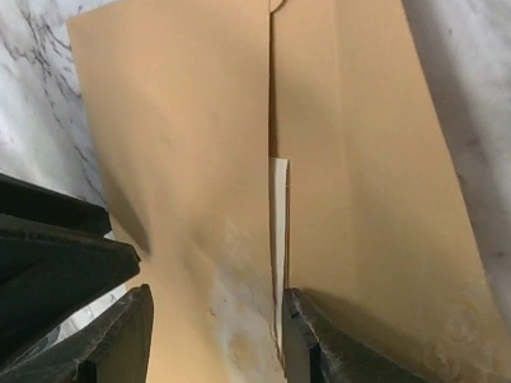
Question: How much reach is still needed along the approach axis to get level with the envelope seen at 275,52? Measure in mm.
Answer: 36 millimeters.

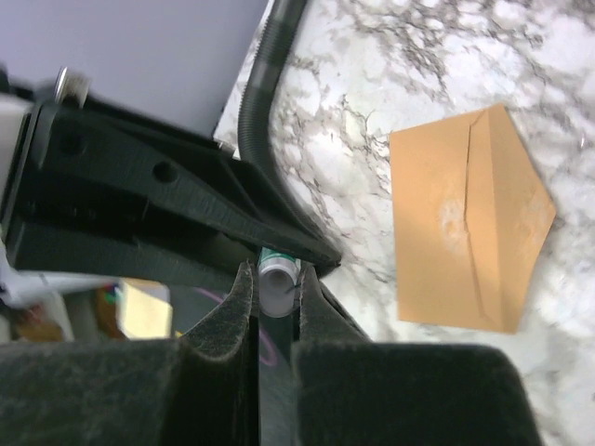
Question: How much reach is still needed along the approach axis to get level with the envelope seen at 474,209? Measure in mm.
Answer: 166 millimeters.

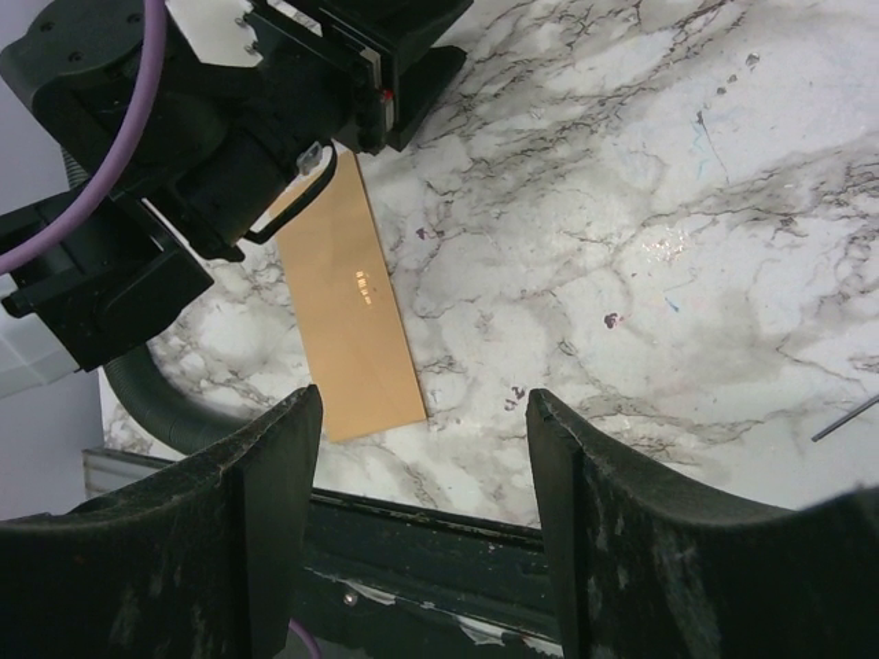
Question: How much reach is still needed along the approach axis to get level with the kraft-brown envelope seen at 359,356? Measure in mm.
Answer: 187 millimeters.

